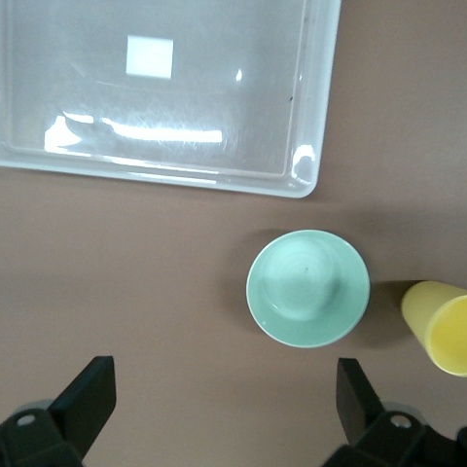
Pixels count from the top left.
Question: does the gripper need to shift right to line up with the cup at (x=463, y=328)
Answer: yep

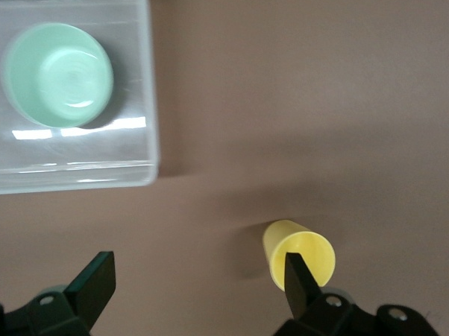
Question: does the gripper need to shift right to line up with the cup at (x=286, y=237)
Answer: yep

